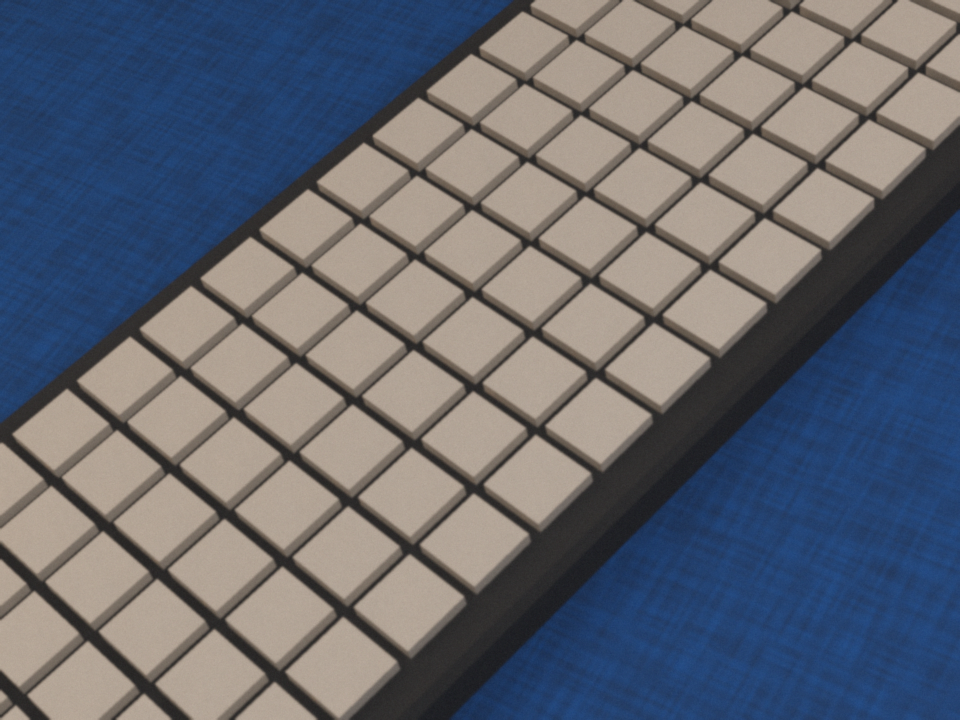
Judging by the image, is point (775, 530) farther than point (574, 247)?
No

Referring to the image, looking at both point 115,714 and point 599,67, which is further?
point 599,67

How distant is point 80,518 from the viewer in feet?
1.343

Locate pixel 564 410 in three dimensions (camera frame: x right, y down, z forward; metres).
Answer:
(0.018, 0.011, 0.405)

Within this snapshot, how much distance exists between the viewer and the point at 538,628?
0.390 meters

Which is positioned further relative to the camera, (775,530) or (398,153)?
(398,153)

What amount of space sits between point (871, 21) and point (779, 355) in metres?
0.105

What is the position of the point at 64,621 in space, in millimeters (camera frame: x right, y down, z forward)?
(-86, 54, 394)

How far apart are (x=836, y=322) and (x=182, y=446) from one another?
14.7 centimetres

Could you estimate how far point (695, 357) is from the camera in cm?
40.8

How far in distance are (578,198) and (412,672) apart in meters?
0.128

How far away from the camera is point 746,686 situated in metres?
0.377

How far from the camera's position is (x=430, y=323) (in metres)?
0.428

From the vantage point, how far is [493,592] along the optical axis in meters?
0.384

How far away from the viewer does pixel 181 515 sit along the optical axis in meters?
0.405

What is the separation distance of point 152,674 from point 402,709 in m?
0.053

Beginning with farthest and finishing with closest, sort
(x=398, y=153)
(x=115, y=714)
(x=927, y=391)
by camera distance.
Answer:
(x=398, y=153), (x=927, y=391), (x=115, y=714)

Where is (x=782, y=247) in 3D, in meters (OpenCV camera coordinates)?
(0.068, -0.025, 0.423)

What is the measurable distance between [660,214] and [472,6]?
109mm

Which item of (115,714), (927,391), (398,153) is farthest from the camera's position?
(398,153)

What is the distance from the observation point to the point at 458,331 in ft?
1.391

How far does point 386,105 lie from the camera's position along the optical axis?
1.573 ft
